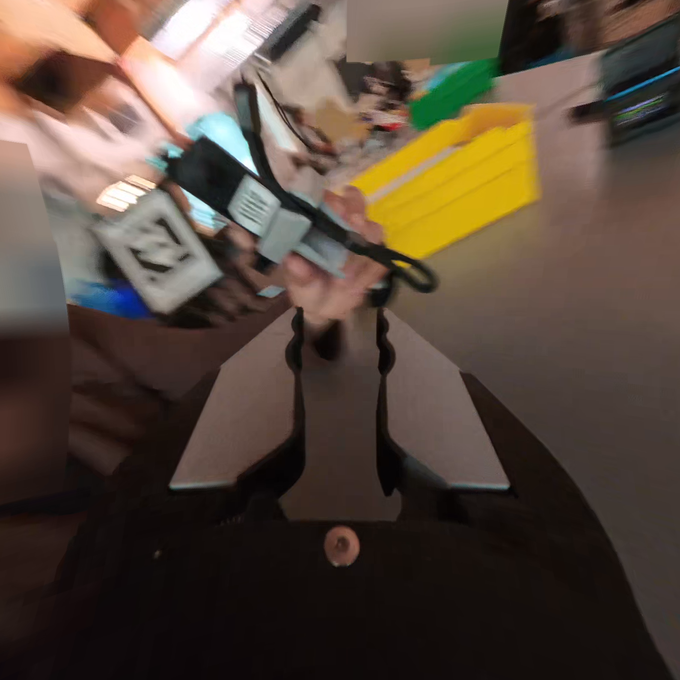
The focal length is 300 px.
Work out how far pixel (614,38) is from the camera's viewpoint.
314.0 centimeters
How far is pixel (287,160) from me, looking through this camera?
263.3 centimeters
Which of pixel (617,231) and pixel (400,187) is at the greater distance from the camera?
Pixel (400,187)
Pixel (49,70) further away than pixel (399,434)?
Yes
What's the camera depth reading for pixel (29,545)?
27.3 centimeters
